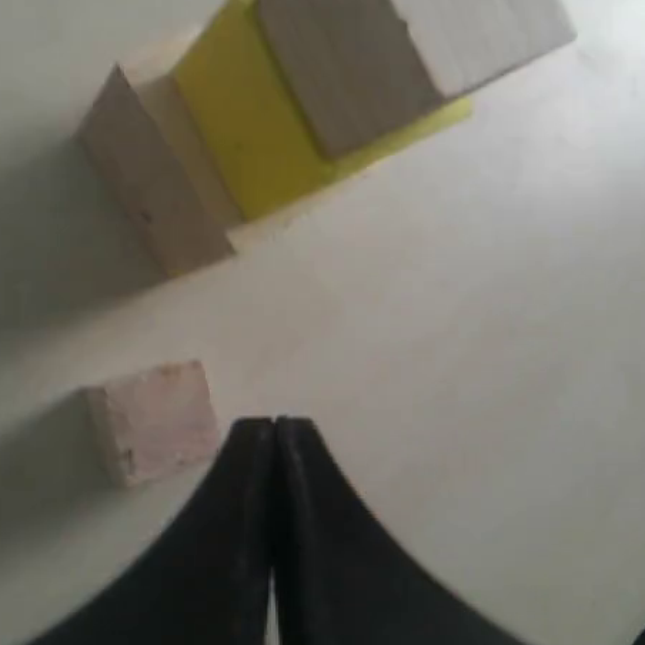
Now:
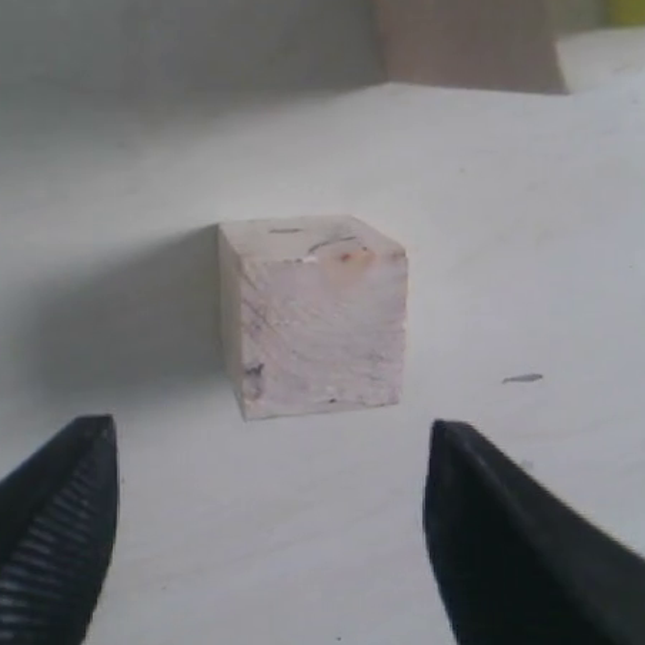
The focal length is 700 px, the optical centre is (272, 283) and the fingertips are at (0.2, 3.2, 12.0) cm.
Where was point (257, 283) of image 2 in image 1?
[117, 399]
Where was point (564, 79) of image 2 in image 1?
[232, 246]
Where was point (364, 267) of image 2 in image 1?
[178, 375]
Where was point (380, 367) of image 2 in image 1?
[205, 434]
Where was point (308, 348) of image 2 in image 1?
[158, 433]
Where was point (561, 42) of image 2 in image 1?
[228, 231]
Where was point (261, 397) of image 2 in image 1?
[136, 470]
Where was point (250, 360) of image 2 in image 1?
[123, 448]
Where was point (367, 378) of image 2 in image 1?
[199, 443]
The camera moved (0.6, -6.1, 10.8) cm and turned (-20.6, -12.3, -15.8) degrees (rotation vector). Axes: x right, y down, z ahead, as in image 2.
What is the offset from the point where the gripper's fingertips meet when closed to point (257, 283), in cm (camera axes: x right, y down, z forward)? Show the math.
In image 1: (117, 399)
Lens distortion: small
Corrected for the turn = (117, 399) rotated by (20.6, 12.3, 15.8) degrees = (278, 121)
Shift in y = 121 - 283 = -162 px
Pixels from centre = 121 - 283 = -162 px
Depth = (focal length · move down - pixels from centre · move ahead) / shift = (700 · (-6.1) - (-162) · 10.8) / (-162) = (-4270 - (-1749.6)) / (-162) = -2520.4 / (-162) = 15.6 cm
Right of the camera = (x - centre x) · depth / focal length = (257 - 272) · 15.6 / 700 = -0.3 cm
Down from the camera = (y - centre y) · depth / focal length = (283 - 283) · 15.6 / 700 = 0.0 cm
From the fingertips = (right, down, depth) - fingertips = (-0.3, 0.0, 15.6) - (0.2, 3.2, 12.0) = (-0.5, -3.2, 3.6) cm
Is that point where the fingertips would close? no
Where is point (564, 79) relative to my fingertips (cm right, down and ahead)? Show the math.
In image 1: (232, 246)
Lens distortion: small
Corrected for the turn = (232, 246) rotated by (20.6, 12.3, 15.8) degrees = (437, -12)
Shift in x = 437 - 564 = -127 px
Pixels from centre = 437 - 272 = 165 px
Depth = (focal length · move right - pixels from centre · move ahead) / shift = (700 · 0.6 - 165 · 10.8) / (-127) = (420 - 1782) / (-127) = -1362 / (-127) = 10.7 cm
Right of the camera = (x - centre x) · depth / focal length = (564 - 272) · 10.7 / 700 = 4.5 cm
Down from the camera = (y - centre y) · depth / focal length = (79 - 283) · 10.7 / 700 = -3.1 cm
From the fingertips = (right, down, depth) - fingertips = (4.5, -3.1, 10.7) - (0.2, 3.2, 12.0) = (4.3, -6.3, -1.3) cm
Is that point where the fingertips would close? no
